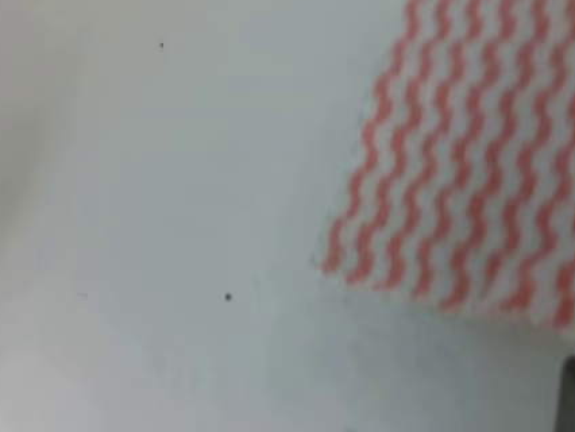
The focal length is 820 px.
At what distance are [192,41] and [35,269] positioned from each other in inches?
5.48

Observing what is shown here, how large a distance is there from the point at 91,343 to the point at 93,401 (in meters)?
0.028

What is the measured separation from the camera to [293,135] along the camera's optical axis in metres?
0.365

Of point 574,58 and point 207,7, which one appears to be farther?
point 207,7

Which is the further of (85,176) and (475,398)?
(85,176)

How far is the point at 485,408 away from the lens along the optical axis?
281 mm

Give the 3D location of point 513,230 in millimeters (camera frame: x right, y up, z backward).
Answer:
(82, -5, -298)

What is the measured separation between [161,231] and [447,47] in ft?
0.499

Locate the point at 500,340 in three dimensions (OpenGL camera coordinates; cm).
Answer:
(7.5, -4.4, -28.7)

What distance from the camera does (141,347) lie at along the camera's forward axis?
36.6 centimetres

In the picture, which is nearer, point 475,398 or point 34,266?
point 475,398

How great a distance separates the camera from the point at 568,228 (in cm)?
28.9

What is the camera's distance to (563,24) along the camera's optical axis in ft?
1.042

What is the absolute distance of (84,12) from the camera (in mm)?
467

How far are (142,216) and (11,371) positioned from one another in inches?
3.93

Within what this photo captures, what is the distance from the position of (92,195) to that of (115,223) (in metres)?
0.024

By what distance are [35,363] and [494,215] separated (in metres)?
0.228

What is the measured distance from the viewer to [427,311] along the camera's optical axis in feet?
0.999

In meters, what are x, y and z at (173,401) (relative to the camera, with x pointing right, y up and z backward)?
(-0.048, -0.079, -0.347)

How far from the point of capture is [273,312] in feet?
1.108

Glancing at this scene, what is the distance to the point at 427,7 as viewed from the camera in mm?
352
